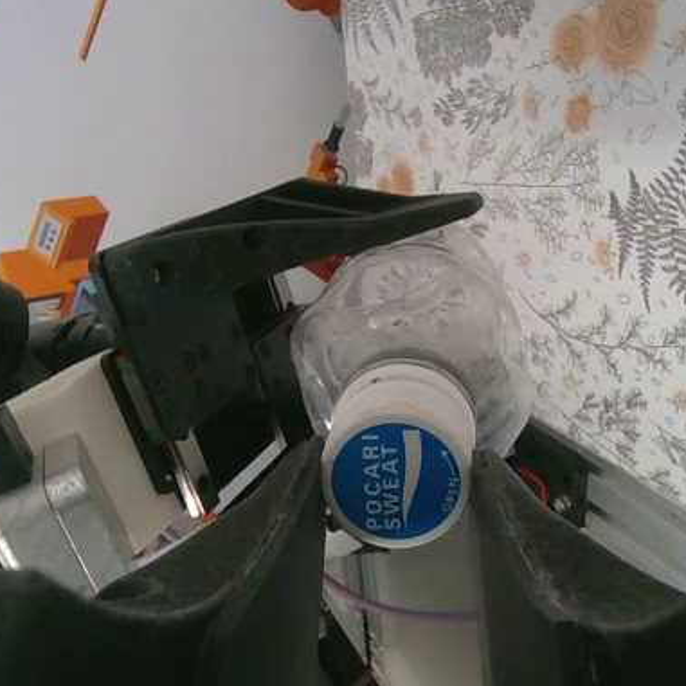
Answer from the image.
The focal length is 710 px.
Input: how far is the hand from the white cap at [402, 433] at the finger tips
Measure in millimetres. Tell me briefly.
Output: The distance separating the white cap at [402, 433] from the fingertips is 21 millimeters.
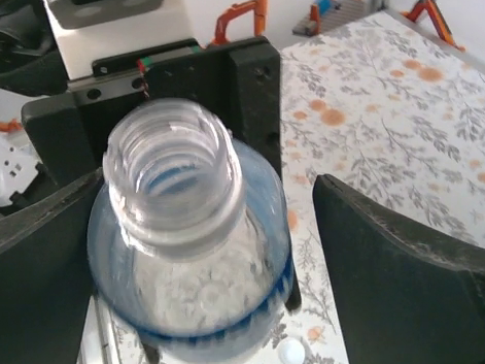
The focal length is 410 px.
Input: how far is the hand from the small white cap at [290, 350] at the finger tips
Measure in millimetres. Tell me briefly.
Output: The distance separating the small white cap at [290, 350] from the fingertips is 387 millimeters.
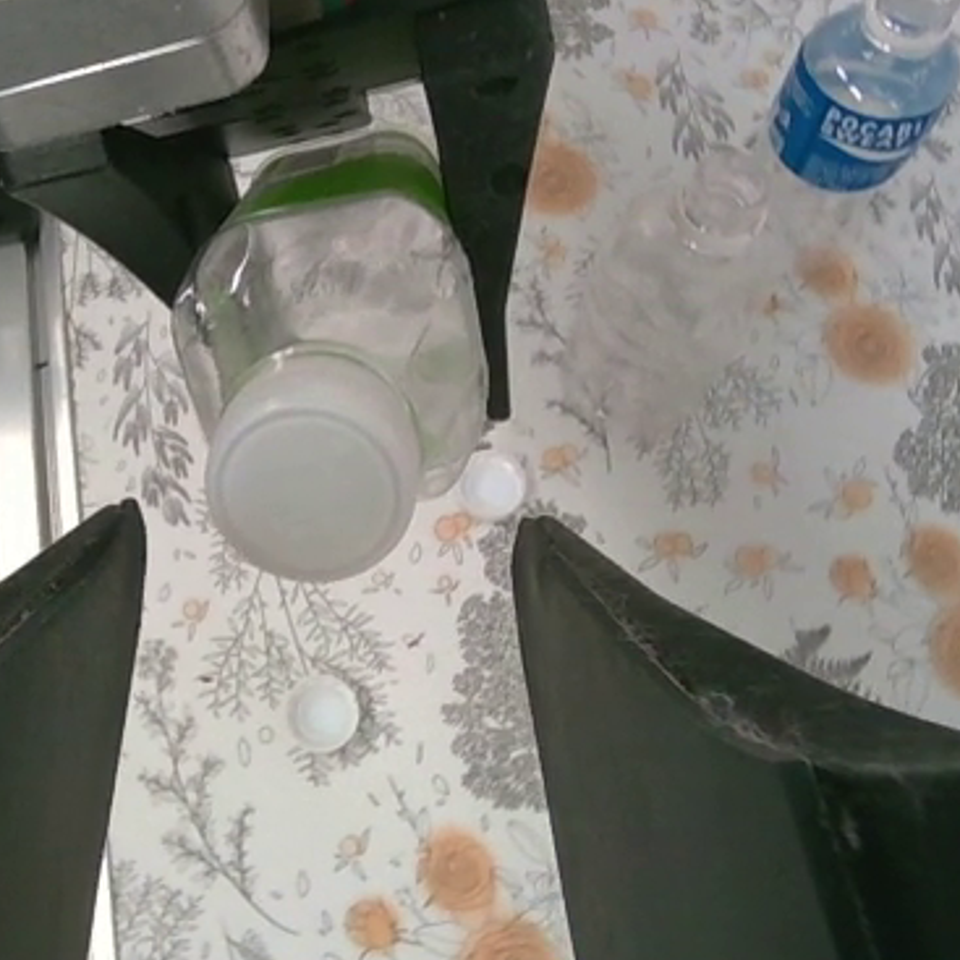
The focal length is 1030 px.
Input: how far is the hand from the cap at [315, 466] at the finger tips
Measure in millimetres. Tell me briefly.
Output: The distance separating the cap at [315, 466] from the fingertips is 11 millimeters.
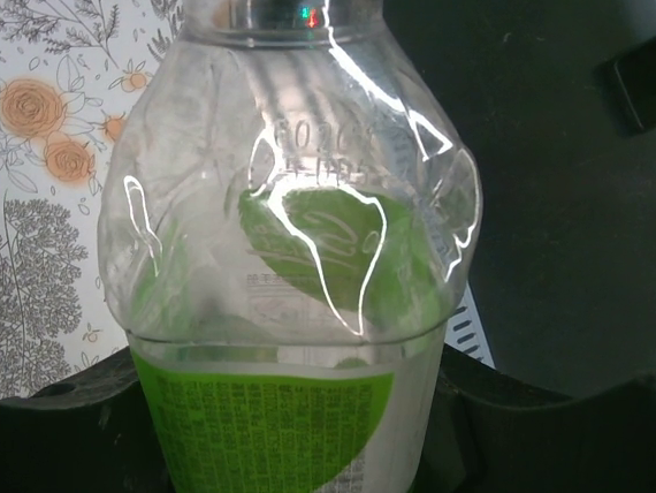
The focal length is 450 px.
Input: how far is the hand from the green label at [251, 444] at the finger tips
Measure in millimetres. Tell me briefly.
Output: The distance separating the green label at [251, 444] from the fingertips is 84 millimeters.
